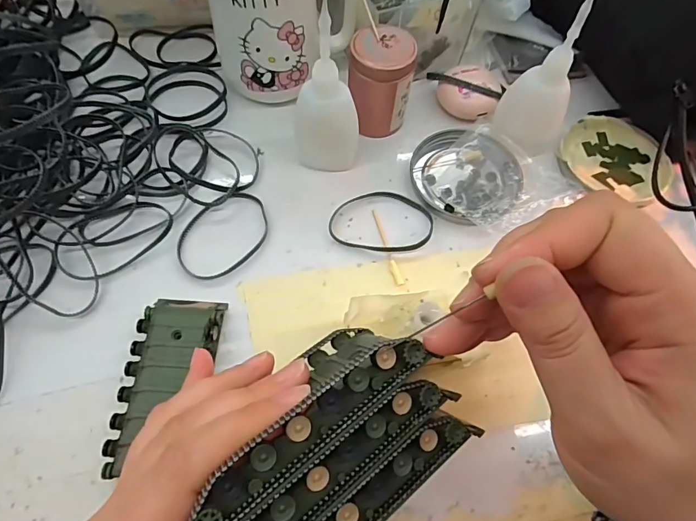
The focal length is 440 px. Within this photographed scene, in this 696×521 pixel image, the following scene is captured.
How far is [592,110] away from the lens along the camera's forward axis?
0.358 m

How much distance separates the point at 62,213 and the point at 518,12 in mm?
366

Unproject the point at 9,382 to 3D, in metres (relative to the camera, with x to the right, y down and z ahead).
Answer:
(-0.189, 0.068, 0.248)

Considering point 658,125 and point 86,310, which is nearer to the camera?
point 86,310

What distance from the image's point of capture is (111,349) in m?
0.255

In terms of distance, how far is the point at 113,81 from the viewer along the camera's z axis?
1.121 ft

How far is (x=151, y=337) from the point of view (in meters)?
0.248

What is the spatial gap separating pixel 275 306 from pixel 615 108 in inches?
12.55

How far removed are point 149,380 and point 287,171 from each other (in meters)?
0.164

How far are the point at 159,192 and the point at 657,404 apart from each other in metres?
0.295

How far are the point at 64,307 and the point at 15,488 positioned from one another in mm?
96

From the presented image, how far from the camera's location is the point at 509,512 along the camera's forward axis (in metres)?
0.224

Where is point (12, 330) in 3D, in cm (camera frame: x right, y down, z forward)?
(-19.4, 4.1, 25.5)

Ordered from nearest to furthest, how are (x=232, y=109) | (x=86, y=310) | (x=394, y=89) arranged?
(x=86, y=310) < (x=394, y=89) < (x=232, y=109)

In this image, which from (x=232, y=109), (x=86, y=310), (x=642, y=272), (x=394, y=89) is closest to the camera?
(x=642, y=272)

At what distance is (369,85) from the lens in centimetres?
30.1

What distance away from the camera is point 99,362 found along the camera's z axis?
0.251 metres

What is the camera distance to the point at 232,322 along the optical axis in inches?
10.50

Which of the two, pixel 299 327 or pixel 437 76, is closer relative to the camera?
pixel 299 327

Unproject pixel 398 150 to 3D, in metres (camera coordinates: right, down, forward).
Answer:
(0.039, -0.083, 0.329)

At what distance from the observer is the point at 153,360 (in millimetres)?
244

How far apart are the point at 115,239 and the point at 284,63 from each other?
6.56 inches
